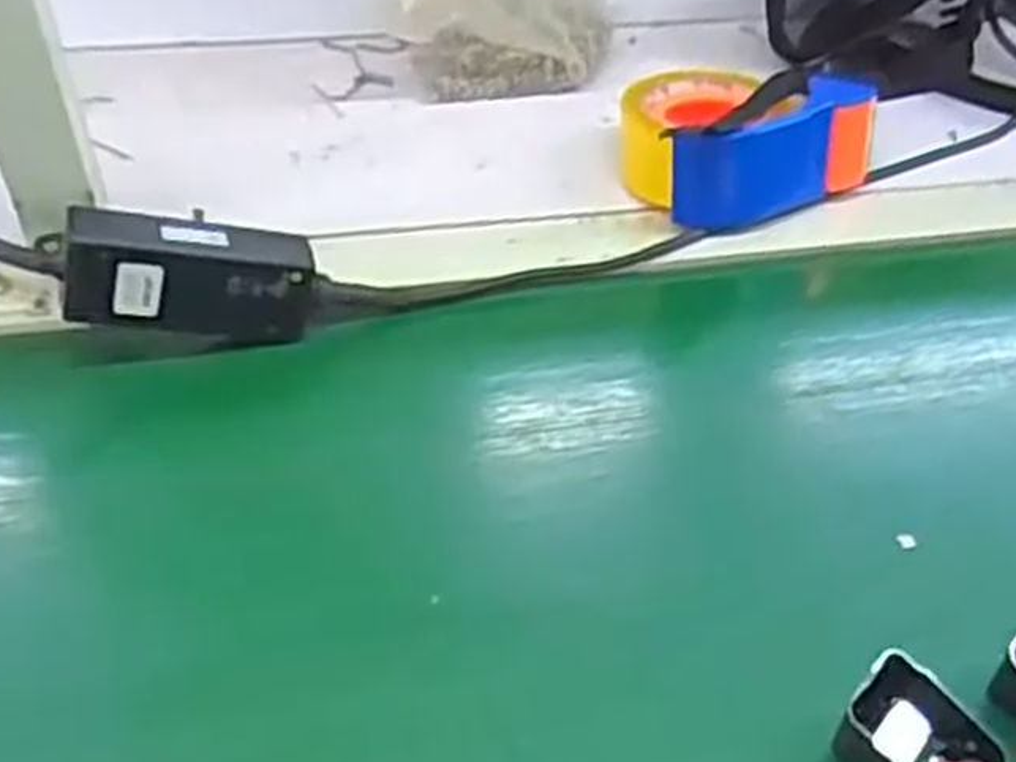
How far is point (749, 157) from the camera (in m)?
0.72
